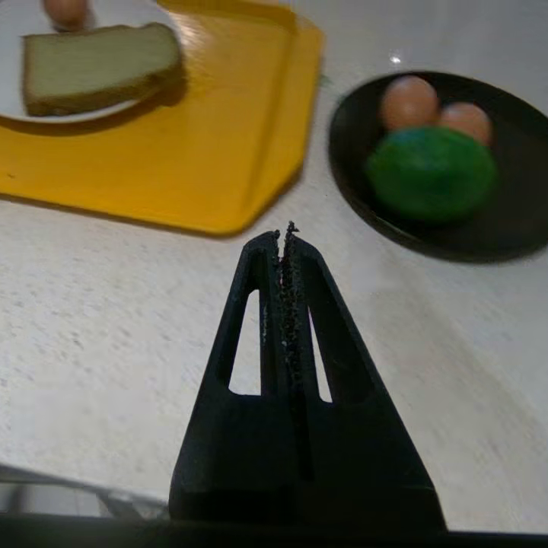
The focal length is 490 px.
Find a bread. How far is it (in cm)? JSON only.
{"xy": [98, 66], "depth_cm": 39.4}
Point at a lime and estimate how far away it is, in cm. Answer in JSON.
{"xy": [431, 173], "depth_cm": 31.1}
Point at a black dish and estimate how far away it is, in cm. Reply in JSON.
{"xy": [535, 191], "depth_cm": 37.8}
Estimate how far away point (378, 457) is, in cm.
7.3
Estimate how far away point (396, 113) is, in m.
0.368
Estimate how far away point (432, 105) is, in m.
0.362
